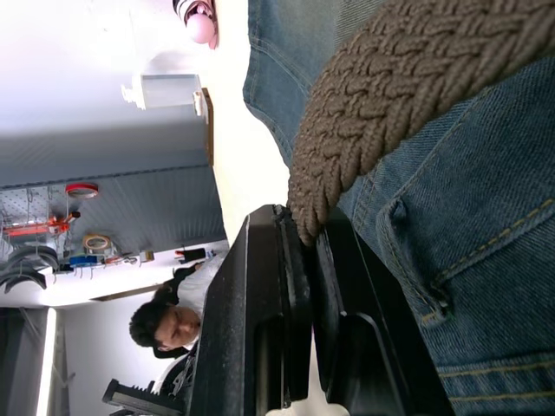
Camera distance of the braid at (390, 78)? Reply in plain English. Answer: That's 6.3 cm.
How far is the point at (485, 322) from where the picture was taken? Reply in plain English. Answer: Close to 12.4 cm.
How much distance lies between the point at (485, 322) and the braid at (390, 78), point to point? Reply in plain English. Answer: approx 10.7 cm
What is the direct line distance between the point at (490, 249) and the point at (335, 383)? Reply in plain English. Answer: Roughly 8.4 cm in a straight line.
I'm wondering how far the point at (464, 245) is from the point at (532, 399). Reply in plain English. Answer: Looks like 5.4 cm.
